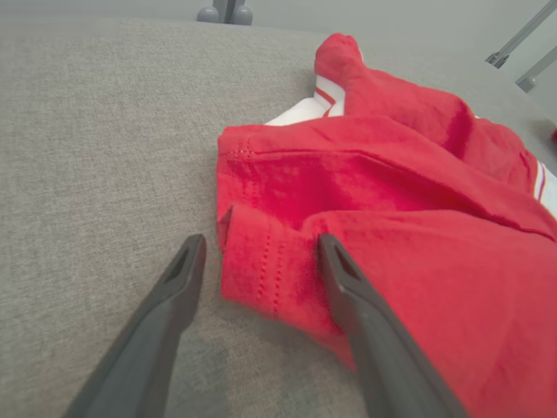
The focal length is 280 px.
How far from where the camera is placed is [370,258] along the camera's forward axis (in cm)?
10.6

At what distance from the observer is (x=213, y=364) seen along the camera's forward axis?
0.113 metres

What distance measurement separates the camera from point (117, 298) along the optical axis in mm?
113

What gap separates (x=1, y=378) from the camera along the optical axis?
88 mm

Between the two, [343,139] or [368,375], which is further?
[343,139]

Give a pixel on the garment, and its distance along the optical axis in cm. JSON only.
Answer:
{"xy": [389, 191], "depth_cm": 13.0}

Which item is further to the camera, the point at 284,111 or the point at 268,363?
the point at 284,111

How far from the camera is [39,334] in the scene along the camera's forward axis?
0.322 ft

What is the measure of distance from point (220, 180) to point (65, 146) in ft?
0.277

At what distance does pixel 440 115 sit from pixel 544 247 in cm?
9.5

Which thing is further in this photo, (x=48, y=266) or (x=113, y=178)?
(x=113, y=178)

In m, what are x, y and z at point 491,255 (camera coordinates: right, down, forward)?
(0.083, 0.018, 0.111)

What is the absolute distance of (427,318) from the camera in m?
0.097

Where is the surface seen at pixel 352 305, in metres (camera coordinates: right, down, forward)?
(0.019, 0.025, 0.074)

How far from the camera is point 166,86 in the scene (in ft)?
0.622

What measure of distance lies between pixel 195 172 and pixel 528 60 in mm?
1386

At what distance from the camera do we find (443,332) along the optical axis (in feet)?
0.313
